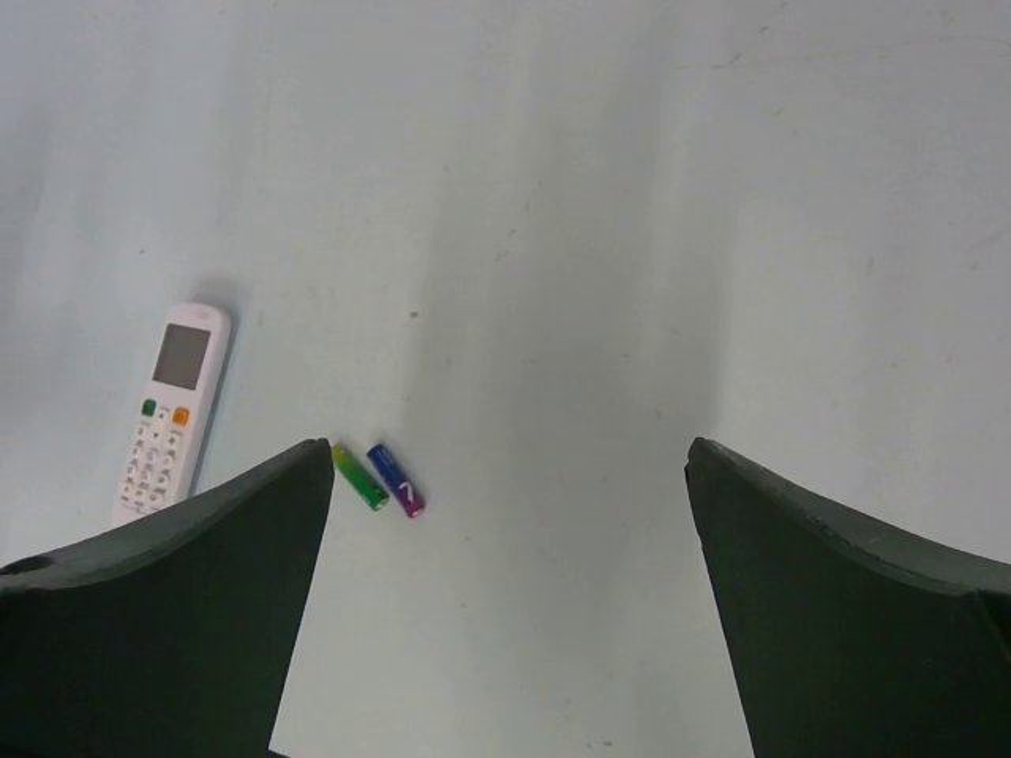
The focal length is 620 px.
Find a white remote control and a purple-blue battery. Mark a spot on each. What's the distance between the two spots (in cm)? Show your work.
White remote control: pixel (177, 403), depth ≈ 36.1 cm
Purple-blue battery: pixel (387, 469), depth ≈ 32.8 cm
Difference across the image ≈ 13.5 cm
Depth difference = 36.1 − 32.8 = 3.3 cm
Straight-line distance = √(difference across the image² + depth difference²) = √(13.5² + 3.3²) = 13.9 cm
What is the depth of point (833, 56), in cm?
29.6
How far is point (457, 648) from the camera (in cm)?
31.0
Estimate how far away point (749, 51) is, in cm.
30.9
